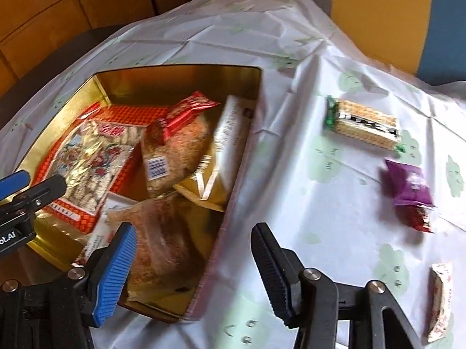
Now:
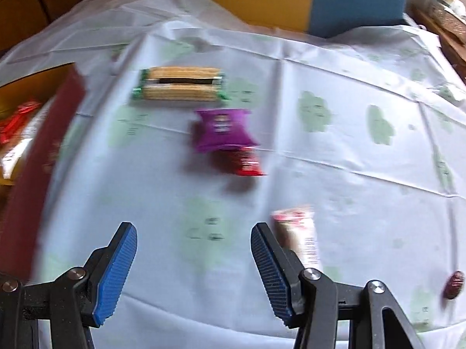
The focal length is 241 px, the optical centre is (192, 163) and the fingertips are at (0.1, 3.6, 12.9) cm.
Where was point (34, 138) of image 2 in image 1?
[230, 150]
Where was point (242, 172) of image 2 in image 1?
[420, 228]
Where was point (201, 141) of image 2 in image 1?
[398, 193]
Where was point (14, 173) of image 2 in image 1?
[213, 193]
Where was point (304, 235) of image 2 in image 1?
[448, 287]
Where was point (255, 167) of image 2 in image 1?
[428, 225]
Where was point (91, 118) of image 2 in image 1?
[281, 139]
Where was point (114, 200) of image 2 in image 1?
[324, 239]
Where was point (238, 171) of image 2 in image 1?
[418, 226]
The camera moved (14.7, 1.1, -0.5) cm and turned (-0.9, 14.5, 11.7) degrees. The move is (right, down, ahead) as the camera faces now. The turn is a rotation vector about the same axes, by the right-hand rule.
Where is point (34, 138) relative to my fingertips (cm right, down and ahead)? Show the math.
Same point in image 1: (230, 150)
Lens distortion: too large to triangulate
Depth by eye ≈ 20.0 cm
Right of the camera ≈ -15.7 cm
Down from the camera ≈ -2.5 cm
Offset = (right, down, depth) - fingertips = (-15.7, -2.5, 20.0) - (0.1, 3.6, 12.9) = (-15.8, -6.1, 7.1) cm
Between the fingers? no
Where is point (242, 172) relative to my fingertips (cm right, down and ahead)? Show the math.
Same point in image 1: (420, 228)
Lens distortion: too large to triangulate
Depth by eye ≈ 20.9 cm
Right of the camera = (x - centre x) · depth / focal length = (242 - 192) · 20.9 / 241 = 4.3 cm
Down from the camera = (y - centre y) · depth / focal length = (172 - 163) · 20.9 / 241 = 0.8 cm
Offset = (right, down, depth) - fingertips = (4.3, 0.8, 20.9) - (0.1, 3.6, 12.9) = (4.2, -2.8, 8.0) cm
Between the fingers? no
